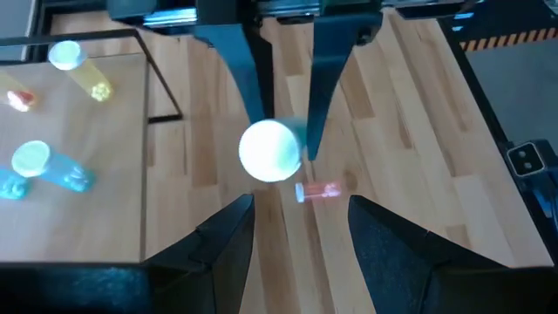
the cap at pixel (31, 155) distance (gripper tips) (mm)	221
